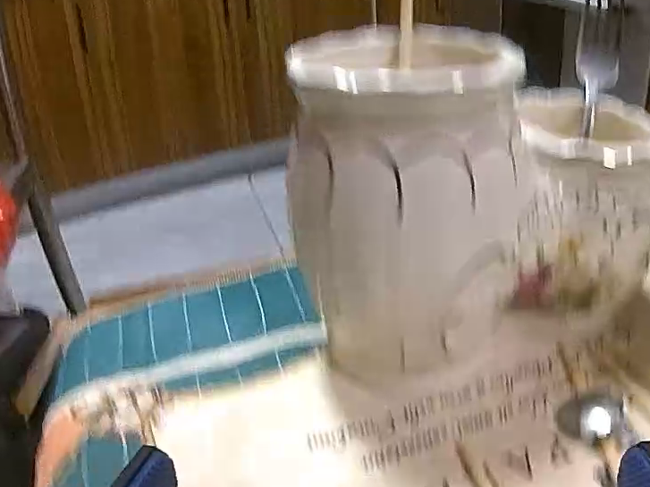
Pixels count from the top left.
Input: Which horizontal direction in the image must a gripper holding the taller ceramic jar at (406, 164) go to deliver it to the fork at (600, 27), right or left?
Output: right
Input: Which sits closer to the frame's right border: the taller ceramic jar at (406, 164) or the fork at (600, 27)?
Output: the fork
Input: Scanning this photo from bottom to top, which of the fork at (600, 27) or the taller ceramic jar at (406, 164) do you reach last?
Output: the fork
